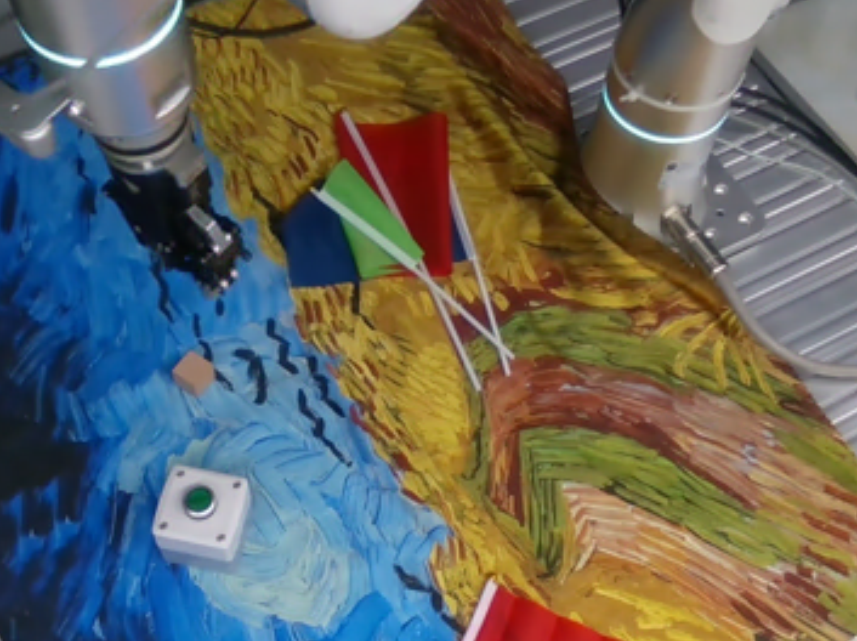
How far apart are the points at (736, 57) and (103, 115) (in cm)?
58.8
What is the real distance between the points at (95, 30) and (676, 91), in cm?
58.7
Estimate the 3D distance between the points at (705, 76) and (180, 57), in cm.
52.3
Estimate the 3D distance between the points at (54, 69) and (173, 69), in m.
0.07
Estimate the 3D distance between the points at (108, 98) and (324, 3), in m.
0.17
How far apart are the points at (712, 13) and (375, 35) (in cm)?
42.4
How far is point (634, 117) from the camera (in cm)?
107.9
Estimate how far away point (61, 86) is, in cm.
69.5
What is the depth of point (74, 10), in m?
0.62
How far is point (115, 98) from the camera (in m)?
0.69
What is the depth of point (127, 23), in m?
0.65
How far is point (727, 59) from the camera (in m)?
1.00
